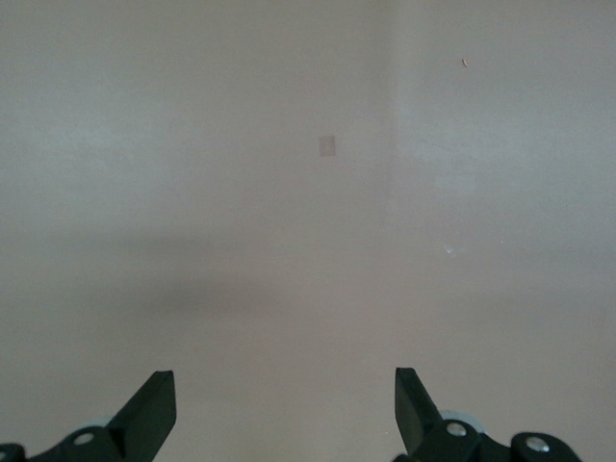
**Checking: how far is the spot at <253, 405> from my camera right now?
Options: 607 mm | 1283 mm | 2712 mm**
607 mm

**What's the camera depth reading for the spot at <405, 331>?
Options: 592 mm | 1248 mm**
592 mm

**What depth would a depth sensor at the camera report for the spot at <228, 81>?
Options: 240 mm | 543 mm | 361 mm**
543 mm

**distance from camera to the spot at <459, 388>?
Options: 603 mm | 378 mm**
603 mm

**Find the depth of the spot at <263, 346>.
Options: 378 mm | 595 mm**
595 mm

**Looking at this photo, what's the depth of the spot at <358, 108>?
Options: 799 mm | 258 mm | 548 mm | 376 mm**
548 mm

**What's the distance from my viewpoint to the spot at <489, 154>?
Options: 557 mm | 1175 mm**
557 mm

